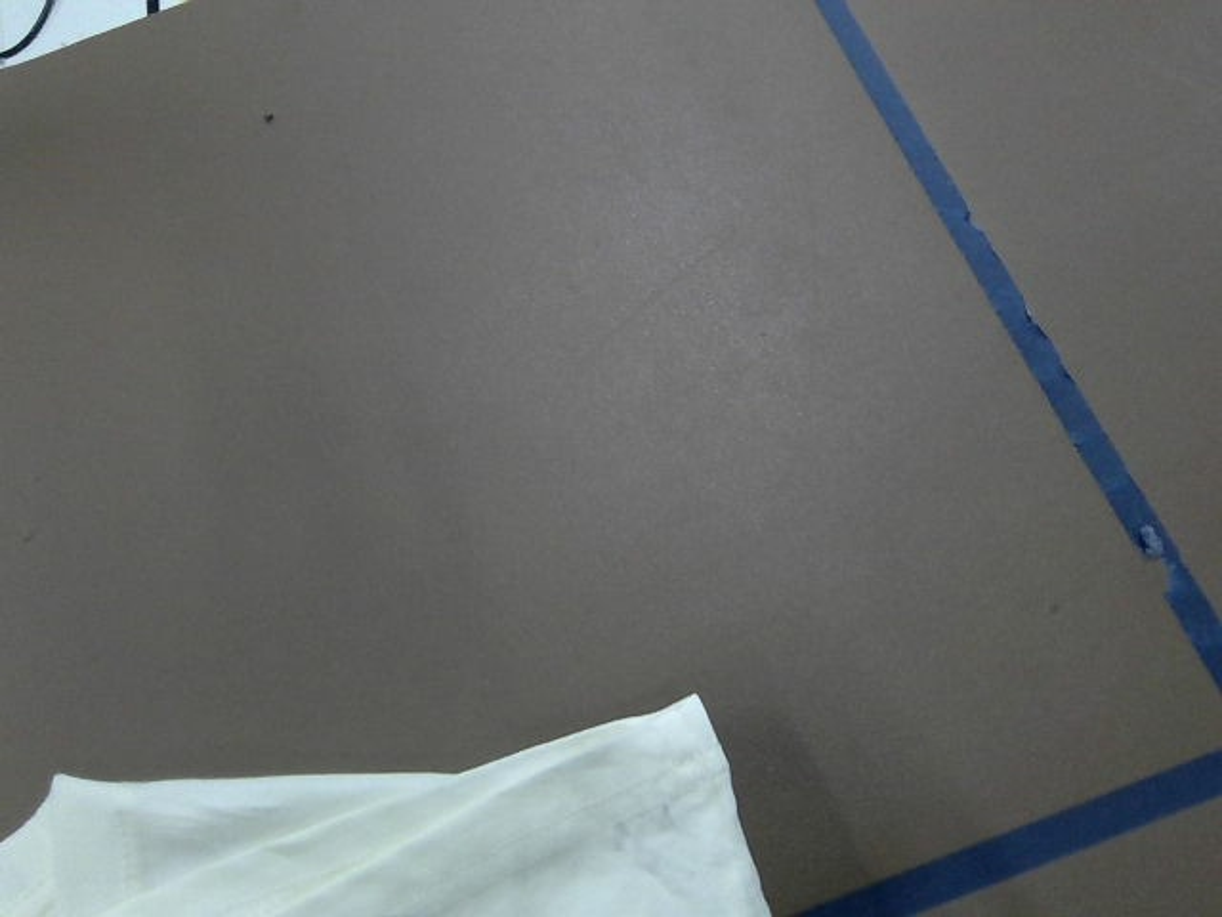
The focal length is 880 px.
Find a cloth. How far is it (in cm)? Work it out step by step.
Position in the image: (608, 820)
Edge pixels: (41, 806), (734, 806)
Apparent size = 734 − 41 = 693 px
Actual size ≈ 20.3 cm
Distance from the camera = focal length × actual size / apparent size = 880 × 20.3 / 693 = 25.8 cm
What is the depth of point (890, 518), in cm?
26.1
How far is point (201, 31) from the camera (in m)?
0.365
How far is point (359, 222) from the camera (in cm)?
32.2
